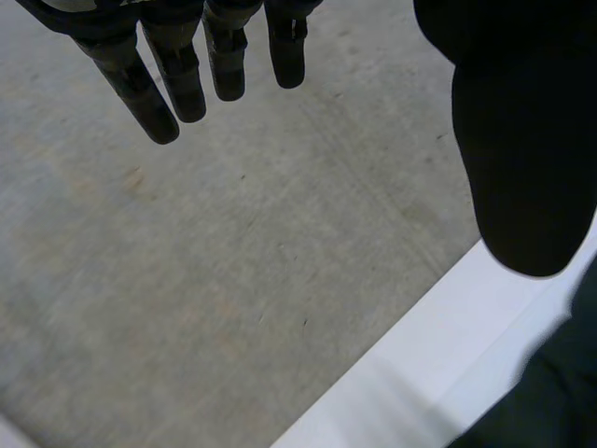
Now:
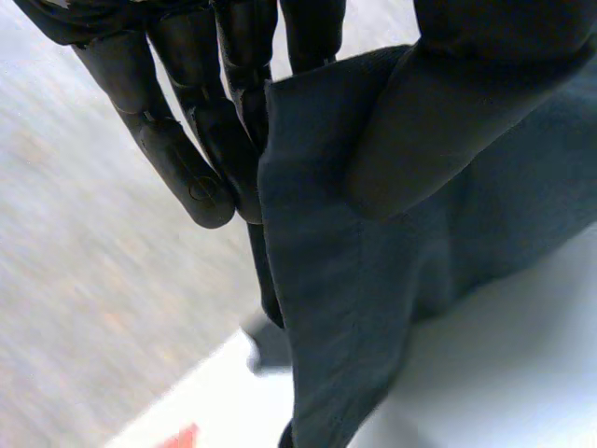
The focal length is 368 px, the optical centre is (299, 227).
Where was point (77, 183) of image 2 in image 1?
[184, 212]
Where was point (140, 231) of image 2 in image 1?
[249, 257]
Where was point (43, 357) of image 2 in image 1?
[168, 391]
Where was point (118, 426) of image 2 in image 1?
out of view
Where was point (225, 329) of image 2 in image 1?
[343, 353]
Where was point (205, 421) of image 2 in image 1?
out of view
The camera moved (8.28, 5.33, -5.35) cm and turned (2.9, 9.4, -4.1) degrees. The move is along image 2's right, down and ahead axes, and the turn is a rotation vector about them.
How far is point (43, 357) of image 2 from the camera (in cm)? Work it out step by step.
In image 1: (168, 391)
Lens distortion: small
With the camera's turn undone = (168, 391) rotated by (-2.9, -9.4, 4.1) degrees = (77, 415)
Disparity in y = 415 - 357 = 58 px
Pixels from centre = 415 - 227 = 188 px
Depth = (focal length × move down - pixels from centre × move ahead) / disparity = (368 × 5.33 - 188 × (-5.35)) / 58 = (1961.44 - (-1005.8)) / 58 = 2967.24 / 58 = 51.2 cm
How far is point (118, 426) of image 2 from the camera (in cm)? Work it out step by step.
In image 1: out of view, so can't triangulate
Depth ≈ 54.8 cm
